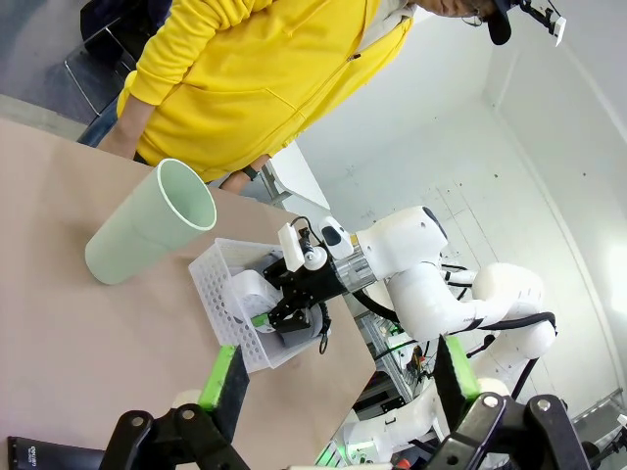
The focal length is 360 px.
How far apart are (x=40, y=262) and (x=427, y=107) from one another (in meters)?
3.252

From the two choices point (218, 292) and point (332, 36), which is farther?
point (332, 36)

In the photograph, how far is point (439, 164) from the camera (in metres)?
3.262

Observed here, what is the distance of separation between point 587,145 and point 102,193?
263.4cm

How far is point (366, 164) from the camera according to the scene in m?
3.594

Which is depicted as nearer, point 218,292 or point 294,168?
point 218,292

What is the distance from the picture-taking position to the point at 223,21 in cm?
50.9

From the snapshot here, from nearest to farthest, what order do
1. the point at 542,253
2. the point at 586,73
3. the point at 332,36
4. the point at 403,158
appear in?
1. the point at 332,36
2. the point at 586,73
3. the point at 542,253
4. the point at 403,158

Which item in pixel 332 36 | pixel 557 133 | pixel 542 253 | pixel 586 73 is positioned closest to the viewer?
pixel 332 36

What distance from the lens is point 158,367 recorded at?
0.395 metres

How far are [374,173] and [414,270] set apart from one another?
10.256 ft

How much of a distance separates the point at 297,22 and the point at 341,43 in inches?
4.22

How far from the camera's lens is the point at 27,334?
258 mm

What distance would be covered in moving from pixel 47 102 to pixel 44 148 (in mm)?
1445

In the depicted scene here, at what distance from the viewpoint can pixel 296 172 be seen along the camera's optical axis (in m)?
1.542

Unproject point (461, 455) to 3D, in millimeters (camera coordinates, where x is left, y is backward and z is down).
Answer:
(-35, -67, 50)

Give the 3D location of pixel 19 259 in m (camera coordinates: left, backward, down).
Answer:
(0.311, -0.282, 0.021)

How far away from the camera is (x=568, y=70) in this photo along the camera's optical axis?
1.604 metres

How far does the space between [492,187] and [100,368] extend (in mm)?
3366

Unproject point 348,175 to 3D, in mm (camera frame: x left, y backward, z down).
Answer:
(-361, -3673, -677)

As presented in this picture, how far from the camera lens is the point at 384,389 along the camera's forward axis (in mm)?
2176

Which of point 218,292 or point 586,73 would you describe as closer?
point 218,292

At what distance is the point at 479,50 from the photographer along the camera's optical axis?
233.8 cm
